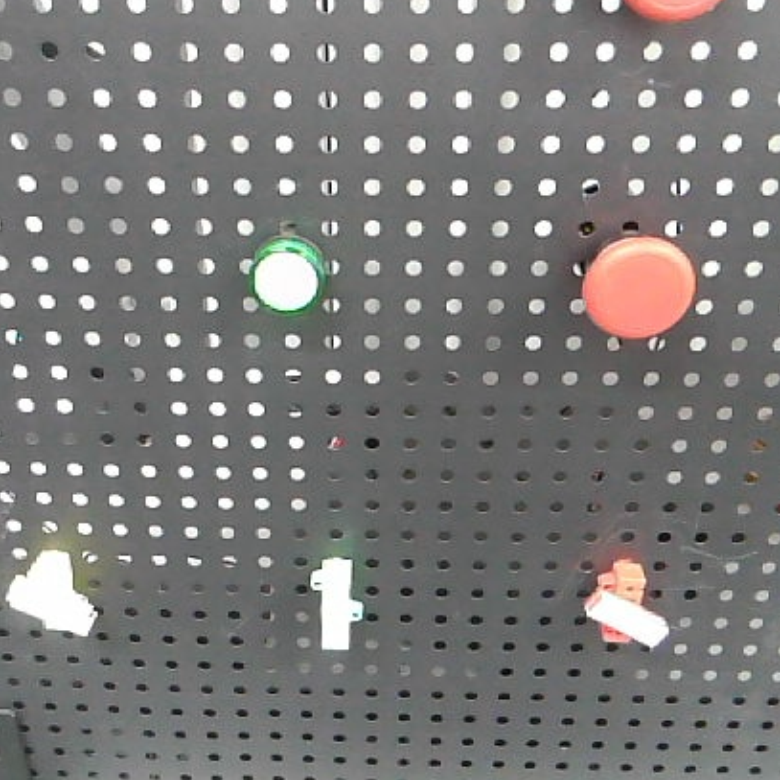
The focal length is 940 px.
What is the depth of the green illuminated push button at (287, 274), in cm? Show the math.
Edges: (250, 274), (324, 274)
Physical size: about 2.8 cm
Size in pixels = 324 - 250 = 74 px
Distance = focal length * physical size / size in pixels = 940 * 2.8 / 74 = 35.6 cm
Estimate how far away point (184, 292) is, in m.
0.36
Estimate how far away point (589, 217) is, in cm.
34.4
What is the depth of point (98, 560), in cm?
42.7
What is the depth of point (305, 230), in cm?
35.1
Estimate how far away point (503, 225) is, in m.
0.35
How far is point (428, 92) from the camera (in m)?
0.33
